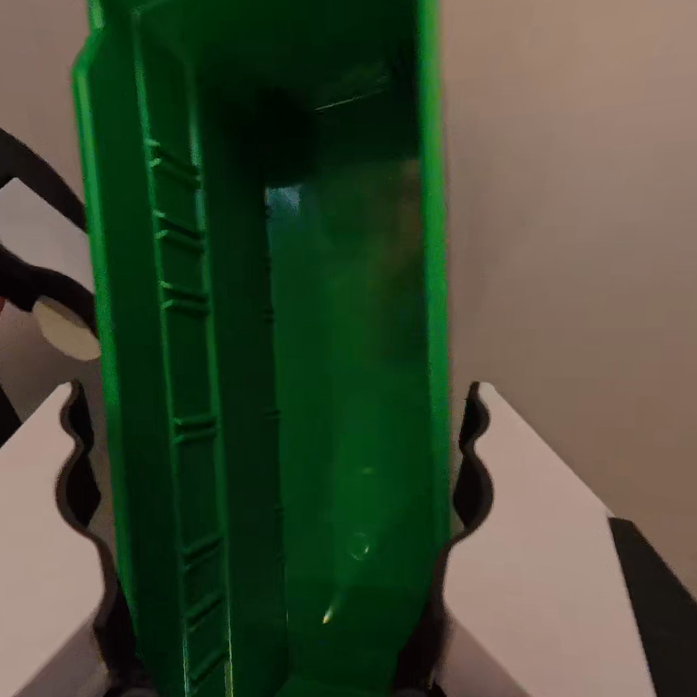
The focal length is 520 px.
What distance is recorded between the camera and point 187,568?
0.526 ft

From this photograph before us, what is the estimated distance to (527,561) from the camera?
0.258 ft

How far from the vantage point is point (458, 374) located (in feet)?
0.73

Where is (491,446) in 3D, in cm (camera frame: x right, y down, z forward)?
(2.8, 2.1, 10.6)

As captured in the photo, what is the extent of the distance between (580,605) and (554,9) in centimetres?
21.5

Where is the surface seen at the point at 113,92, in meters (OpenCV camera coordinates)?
(-0.069, -0.071, 0.152)

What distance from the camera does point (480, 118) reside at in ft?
0.73

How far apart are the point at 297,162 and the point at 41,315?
12.0 centimetres

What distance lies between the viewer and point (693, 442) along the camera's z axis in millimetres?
197

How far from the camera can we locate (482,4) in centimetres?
22.6

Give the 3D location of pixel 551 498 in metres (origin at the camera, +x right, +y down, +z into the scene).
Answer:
(0.035, 0.027, 0.093)

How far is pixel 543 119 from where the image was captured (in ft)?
0.71

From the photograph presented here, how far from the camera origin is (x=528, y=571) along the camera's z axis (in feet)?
0.25

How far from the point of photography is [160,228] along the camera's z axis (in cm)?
16.4
